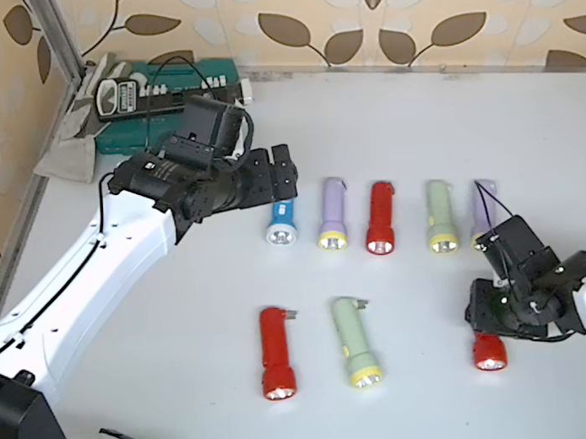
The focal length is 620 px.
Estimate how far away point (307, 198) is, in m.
1.04
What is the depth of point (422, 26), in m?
1.18
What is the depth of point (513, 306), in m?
0.75
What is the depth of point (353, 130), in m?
1.21
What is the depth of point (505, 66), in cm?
126.4
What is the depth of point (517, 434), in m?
0.86
